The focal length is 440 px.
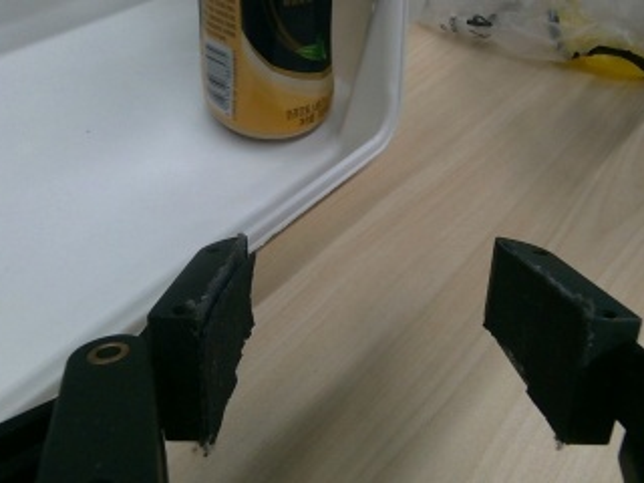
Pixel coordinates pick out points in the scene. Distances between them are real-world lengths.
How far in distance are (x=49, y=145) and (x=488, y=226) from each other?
0.20 metres

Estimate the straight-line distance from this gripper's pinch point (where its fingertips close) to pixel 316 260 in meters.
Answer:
0.07

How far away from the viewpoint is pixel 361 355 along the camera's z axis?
0.16 m

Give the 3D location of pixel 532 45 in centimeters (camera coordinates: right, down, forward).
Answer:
(12.4, -11.6, 25.3)

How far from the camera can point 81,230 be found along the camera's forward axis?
180 mm

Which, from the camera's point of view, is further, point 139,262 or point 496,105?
point 496,105

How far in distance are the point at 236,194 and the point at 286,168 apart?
27mm

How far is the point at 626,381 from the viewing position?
69 millimetres

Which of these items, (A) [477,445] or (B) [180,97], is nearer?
(A) [477,445]

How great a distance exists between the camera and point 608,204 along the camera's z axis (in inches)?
8.12

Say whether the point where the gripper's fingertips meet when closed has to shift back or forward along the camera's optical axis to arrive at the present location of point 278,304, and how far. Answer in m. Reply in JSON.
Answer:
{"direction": "forward", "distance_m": 0.056}

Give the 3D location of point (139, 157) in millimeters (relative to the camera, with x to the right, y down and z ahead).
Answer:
(-83, -38, 200)

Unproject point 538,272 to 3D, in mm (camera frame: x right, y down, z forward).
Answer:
(42, 6, 83)

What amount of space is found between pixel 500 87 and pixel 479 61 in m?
0.02

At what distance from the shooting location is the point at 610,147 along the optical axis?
226 millimetres

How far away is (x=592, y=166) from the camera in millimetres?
218

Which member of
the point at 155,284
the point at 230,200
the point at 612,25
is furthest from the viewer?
the point at 612,25

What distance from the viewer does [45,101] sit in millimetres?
214

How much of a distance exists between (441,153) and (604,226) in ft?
0.27

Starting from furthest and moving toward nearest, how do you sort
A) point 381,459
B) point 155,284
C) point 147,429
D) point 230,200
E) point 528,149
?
point 528,149, point 230,200, point 155,284, point 381,459, point 147,429

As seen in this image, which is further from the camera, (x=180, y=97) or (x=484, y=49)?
(x=484, y=49)

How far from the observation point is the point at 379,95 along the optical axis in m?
0.17

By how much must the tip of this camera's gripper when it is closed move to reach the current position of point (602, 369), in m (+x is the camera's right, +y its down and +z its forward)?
(0.034, 0.013, -0.043)

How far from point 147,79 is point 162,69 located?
0.033 feet

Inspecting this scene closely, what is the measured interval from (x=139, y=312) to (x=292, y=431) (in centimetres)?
7.1

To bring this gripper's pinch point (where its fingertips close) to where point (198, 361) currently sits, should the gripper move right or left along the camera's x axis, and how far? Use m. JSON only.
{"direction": "left", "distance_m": 0.032}

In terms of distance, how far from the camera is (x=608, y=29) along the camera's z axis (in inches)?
9.79
